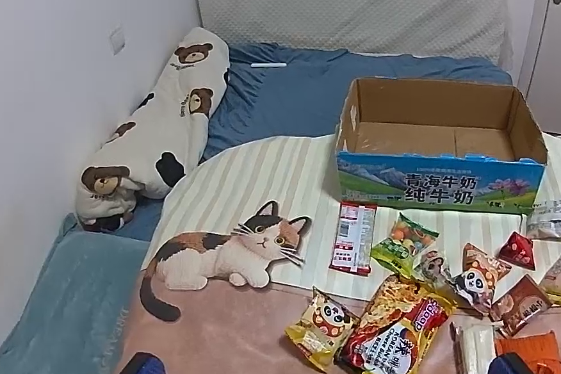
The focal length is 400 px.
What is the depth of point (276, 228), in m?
0.62
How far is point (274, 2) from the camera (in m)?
1.61
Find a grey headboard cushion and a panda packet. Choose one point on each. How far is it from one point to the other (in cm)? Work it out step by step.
Grey headboard cushion: pixel (365, 8), depth ≈ 160.2 cm
Panda packet: pixel (326, 323), depth ≈ 51.6 cm
Difference in the image plane ≈ 120.4 cm
Depth difference = 160.2 − 51.6 = 108.6 cm
Straight-line distance = √(difference in the image plane² + depth difference²) = √(120.4² + 108.6²) = 162.1 cm
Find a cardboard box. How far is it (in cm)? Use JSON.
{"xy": [415, 144], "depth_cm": 73.6}
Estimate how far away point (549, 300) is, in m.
0.51
